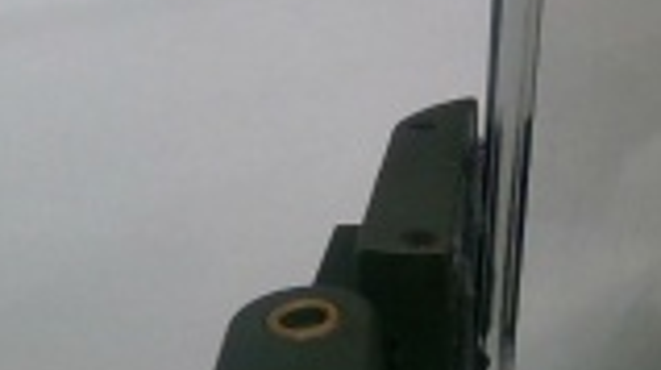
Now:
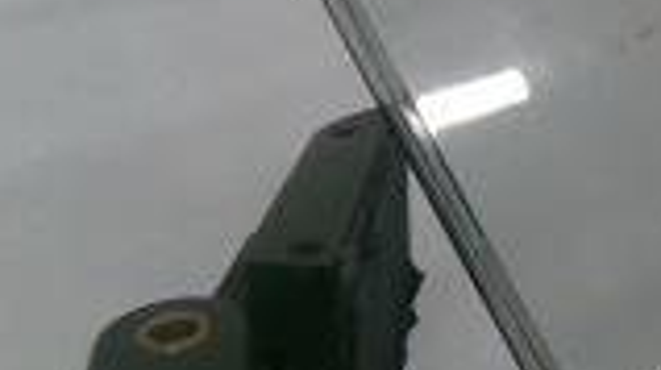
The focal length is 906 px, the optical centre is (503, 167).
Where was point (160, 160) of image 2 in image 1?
[86, 332]
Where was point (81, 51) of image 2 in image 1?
[18, 253]
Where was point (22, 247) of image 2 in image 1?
out of view
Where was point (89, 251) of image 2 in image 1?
out of view
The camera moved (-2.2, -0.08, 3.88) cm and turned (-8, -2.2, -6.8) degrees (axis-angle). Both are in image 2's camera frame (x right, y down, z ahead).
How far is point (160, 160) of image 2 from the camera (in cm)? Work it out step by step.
Match in image 1: (86, 332)
Lens distortion: small
With the camera's turn undone = (86, 332) rotated by (8, 2.2, 6.8) degrees = (123, 156)
Disparity in x = 123 − 160 = -37 px
Pixels from centre = 123 − 503 = -380 px
Depth = (focal length × move right − pixels from centre × move ahead) / disparity = (906 × (-2.2) − (-380) × 3.88) / (-37) = (-1993.2 − (-1474.4)) / (-37) = -518.8 / (-37) = 14.0 cm
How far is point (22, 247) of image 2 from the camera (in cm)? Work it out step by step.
Match in image 1: out of view, so can't triangulate
Estimated depth ≈ 11.8 cm
